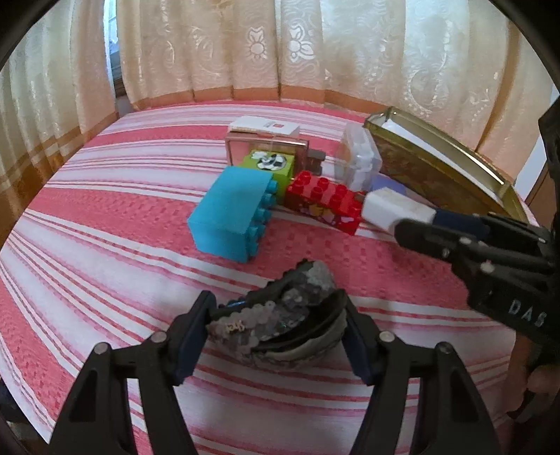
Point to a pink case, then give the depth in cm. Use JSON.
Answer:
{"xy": [265, 147], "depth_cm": 17.7}

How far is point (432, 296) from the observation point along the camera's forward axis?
0.423ft

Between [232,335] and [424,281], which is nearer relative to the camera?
[232,335]

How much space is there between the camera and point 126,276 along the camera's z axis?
12.2cm

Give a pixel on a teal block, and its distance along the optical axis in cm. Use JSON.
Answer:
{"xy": [230, 210], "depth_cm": 12.9}

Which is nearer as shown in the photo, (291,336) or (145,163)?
(291,336)

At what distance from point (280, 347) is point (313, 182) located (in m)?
0.129

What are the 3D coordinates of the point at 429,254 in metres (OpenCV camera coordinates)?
(0.086, 0.014, 0.101)

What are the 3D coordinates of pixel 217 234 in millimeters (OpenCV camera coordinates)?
(-37, 4, 124)

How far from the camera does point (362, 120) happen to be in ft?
1.204

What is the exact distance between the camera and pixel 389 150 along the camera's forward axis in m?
0.212

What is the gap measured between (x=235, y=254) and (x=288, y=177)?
0.072 m

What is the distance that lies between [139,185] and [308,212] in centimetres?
17.6

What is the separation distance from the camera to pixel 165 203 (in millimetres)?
174

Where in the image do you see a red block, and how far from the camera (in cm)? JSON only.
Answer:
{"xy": [321, 196], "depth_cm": 15.8}

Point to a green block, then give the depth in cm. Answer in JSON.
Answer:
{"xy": [272, 164], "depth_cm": 16.5}

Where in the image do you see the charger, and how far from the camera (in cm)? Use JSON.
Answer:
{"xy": [388, 207], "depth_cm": 13.2}

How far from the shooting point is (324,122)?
329 millimetres

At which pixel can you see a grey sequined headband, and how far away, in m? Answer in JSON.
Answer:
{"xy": [279, 309], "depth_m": 0.090}

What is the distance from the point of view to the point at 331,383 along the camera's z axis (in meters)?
0.091

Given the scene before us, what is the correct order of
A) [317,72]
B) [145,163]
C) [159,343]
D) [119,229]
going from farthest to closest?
[317,72], [145,163], [119,229], [159,343]

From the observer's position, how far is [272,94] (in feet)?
1.241

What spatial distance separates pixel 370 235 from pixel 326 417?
13.6cm
